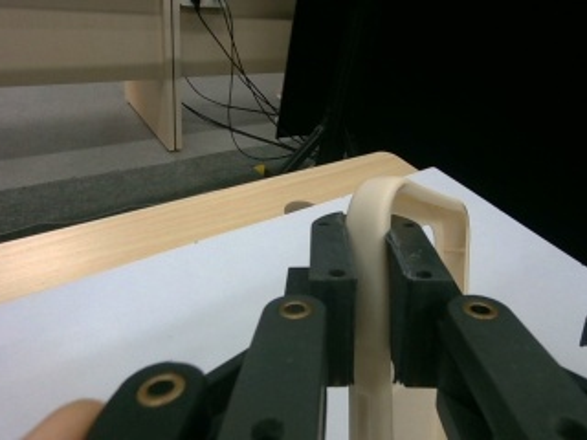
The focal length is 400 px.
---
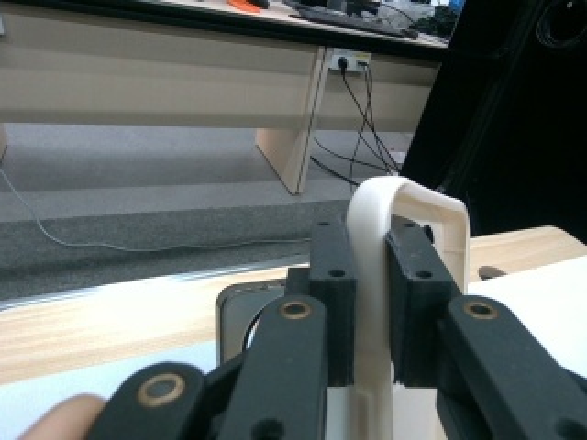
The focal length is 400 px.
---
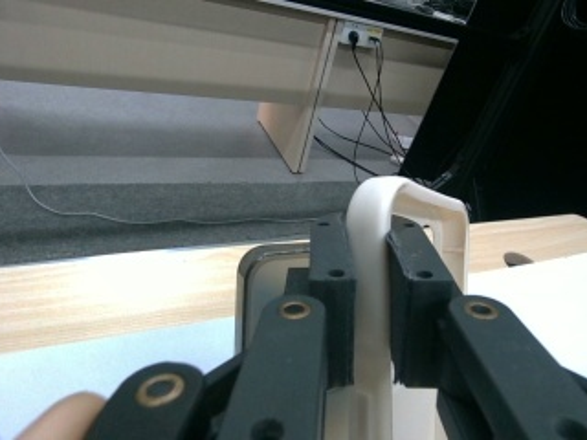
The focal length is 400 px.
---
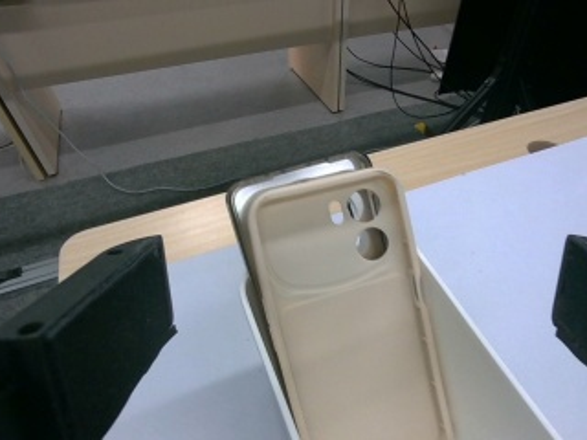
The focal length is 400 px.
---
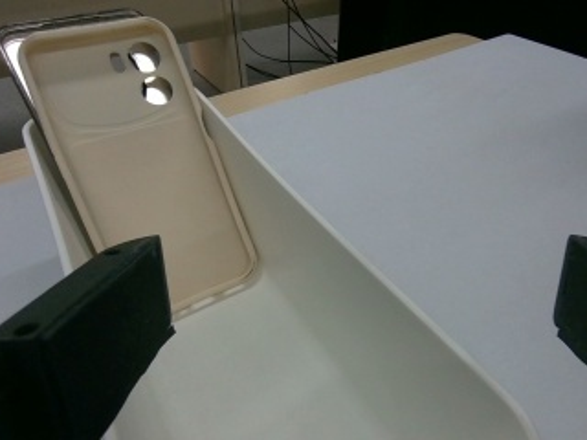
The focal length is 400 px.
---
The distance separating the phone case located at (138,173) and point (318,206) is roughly 0.13 m.
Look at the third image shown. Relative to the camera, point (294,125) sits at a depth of 1.79 m.
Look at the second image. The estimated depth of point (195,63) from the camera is 1.42 m.
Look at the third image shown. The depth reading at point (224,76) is 1.48 m.
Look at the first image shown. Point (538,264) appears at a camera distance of 0.45 m.
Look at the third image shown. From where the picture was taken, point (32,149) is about 1.60 m away.
